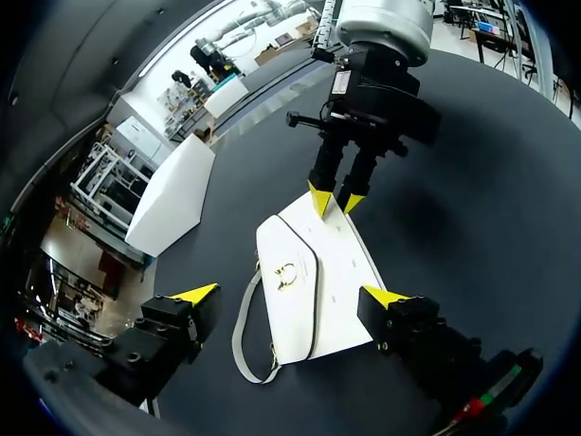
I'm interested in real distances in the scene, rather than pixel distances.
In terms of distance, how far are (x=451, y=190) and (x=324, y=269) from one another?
0.21m

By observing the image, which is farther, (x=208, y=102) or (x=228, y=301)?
(x=208, y=102)

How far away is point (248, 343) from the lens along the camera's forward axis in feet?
0.85

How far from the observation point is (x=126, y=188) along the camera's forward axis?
286.8cm

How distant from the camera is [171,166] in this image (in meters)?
0.56

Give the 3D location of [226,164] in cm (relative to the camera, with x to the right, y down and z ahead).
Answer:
(-22.4, -18.7, 65.7)

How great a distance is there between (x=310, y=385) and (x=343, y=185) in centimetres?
25.1

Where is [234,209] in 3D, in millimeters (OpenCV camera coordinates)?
(-134, -19, 467)

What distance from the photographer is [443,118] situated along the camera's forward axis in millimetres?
272

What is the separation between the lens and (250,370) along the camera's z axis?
0.762 feet

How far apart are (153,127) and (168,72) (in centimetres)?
152.5

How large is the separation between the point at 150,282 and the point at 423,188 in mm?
3578

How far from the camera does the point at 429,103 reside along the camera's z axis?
0.31 meters

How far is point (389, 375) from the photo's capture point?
0.15 meters

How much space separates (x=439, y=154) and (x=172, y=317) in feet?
1.21

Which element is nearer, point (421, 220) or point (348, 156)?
point (421, 220)

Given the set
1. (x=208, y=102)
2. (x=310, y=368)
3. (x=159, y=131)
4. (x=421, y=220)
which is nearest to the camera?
(x=310, y=368)

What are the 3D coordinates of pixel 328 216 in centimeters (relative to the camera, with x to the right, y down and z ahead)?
(4.5, -0.2, 23.6)

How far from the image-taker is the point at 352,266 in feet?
0.61

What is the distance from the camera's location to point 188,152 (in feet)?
2.05

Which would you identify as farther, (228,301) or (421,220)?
(228,301)

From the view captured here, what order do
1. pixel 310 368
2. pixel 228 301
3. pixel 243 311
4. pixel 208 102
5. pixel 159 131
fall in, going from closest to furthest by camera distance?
1. pixel 310 368
2. pixel 243 311
3. pixel 228 301
4. pixel 208 102
5. pixel 159 131

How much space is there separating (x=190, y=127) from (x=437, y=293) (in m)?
5.63
